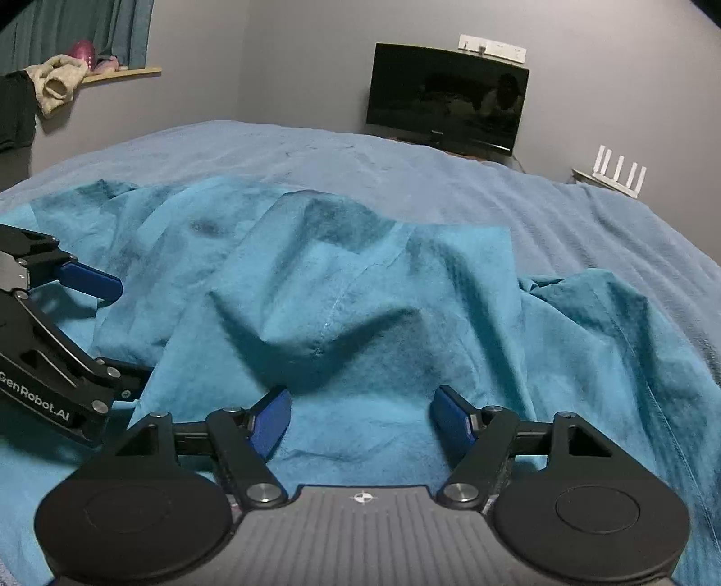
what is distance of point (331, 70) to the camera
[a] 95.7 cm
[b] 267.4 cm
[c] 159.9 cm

c

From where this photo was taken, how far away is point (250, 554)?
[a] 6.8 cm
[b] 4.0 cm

b

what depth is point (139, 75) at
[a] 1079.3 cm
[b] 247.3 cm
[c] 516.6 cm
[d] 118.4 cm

d

